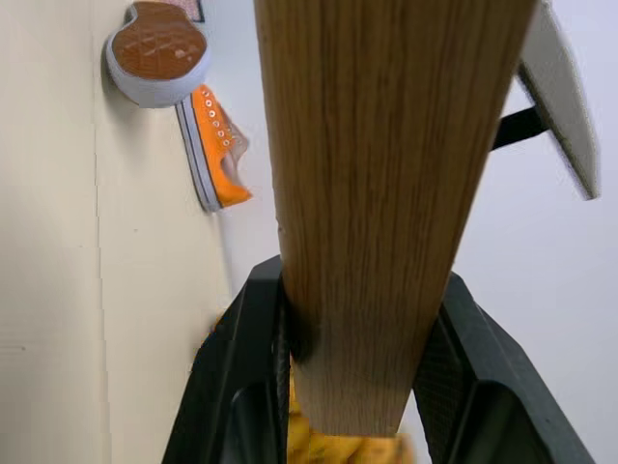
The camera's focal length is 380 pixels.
- Would point (345, 418) be farther from the viewpoint than point (291, 333)? Return a boolean.
= true
- Would point (420, 353) be more than 3.4 cm from the camera in this shot? Return a boolean.
= true
- Between point (418, 287) and point (101, 425), which is at greater depth?
= point (101, 425)
- how far is point (285, 419) from point (101, 425) in real life
In centimeters, please. Just the number.
= 18.3
- How far into the scene is point (285, 369), counting from the camera? In centimeters, please. Just the number.
= 7.3
- How far is point (285, 419) from where the picture was taken? In centimeters, please. Just the number.
= 7.3
- how far is point (291, 333) from point (420, 353) in real life
In centimeters, please. Just the number.
= 2.6
